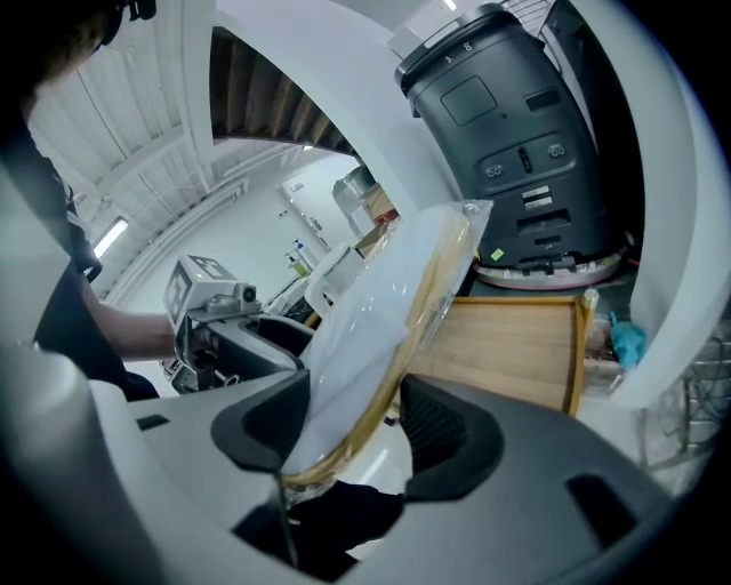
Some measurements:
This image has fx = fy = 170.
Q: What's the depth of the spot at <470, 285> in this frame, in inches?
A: 33.8 in
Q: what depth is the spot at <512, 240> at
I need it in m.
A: 0.538 m
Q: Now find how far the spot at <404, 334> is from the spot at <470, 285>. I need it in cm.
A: 98.1 cm
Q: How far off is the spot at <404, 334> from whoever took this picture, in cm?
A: 8.5 cm
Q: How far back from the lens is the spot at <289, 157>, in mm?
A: 2734 mm
